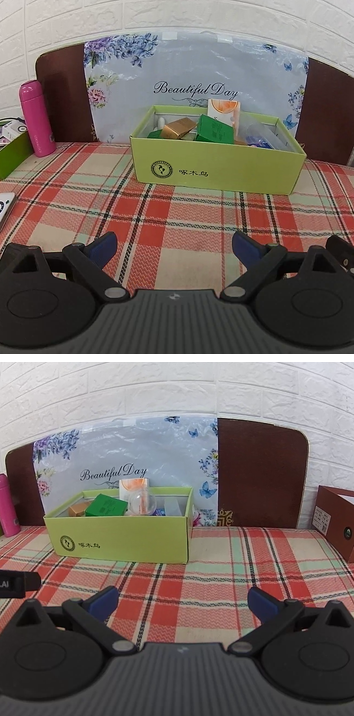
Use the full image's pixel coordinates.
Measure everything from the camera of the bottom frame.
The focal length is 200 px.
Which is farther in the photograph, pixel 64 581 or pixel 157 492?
pixel 157 492

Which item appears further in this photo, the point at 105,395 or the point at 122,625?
the point at 105,395

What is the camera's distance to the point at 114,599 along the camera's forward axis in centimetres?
11.9

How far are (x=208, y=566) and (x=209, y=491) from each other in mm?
179

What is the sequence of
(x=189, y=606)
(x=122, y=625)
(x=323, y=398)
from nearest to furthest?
(x=122, y=625)
(x=189, y=606)
(x=323, y=398)

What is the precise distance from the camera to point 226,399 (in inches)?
13.72

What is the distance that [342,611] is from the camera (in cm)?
6.3

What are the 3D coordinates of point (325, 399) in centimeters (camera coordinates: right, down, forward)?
(35.5, -33.7, 29.6)

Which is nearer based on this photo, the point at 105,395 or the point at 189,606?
the point at 189,606

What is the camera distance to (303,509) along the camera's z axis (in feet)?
1.458

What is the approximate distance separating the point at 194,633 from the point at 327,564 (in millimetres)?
282

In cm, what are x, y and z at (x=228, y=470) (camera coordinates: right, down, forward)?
(10.9, -14.5, 40.6)

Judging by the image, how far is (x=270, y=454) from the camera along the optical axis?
1.230 ft

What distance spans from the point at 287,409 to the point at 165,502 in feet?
1.154

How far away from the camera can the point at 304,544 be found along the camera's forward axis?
0.364m

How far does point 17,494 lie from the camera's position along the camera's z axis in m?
0.489

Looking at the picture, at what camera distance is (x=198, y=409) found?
0.368 meters

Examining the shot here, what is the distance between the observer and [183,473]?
1.373ft

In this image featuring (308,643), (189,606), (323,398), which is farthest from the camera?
(323,398)

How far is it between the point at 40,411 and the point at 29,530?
0.348 metres

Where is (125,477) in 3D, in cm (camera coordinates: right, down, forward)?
(-11.6, -14.0, 43.3)

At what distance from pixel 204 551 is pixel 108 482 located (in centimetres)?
27.3

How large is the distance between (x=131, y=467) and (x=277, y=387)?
383 mm
